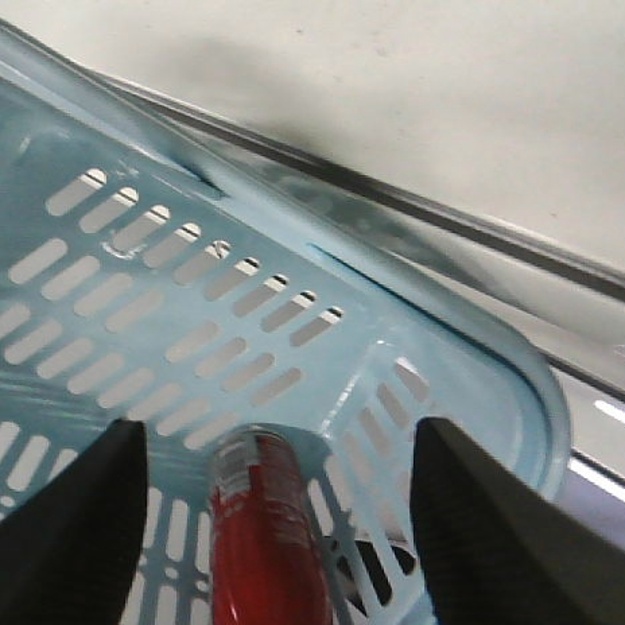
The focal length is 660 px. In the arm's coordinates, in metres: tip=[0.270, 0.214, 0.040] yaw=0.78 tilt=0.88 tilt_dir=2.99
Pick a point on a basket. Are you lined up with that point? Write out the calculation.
Basket: pixel (80, 270)
Spot straight below the gripper: (452, 486)
Gap right in the picture ≈ -0.209 m
Gap up in the picture ≈ 0.114 m
Picture right, in the arm's axes = (cos(yaw), sin(yaw)) = (cos(0.78), sin(0.78)) = (0.711, 0.703)
Picture up, in the arm's axes = (-sin(yaw), cos(yaw)) = (-0.703, 0.711)
Move = gap right × picture right + gap up × picture up = -0.209 × (0.711, 0.703) + 0.114 × (-0.703, 0.711) = (-0.229, -0.066) m
Goal = tip + move = (0.270, 0.214) + (-0.229, -0.066) = (0.041, 0.148) m
Length of the move = √((-0.229)² + (-0.066)²) = 0.238 m
Lined up (within 0.02 m)? 0.238 ≥ 0.02, so no
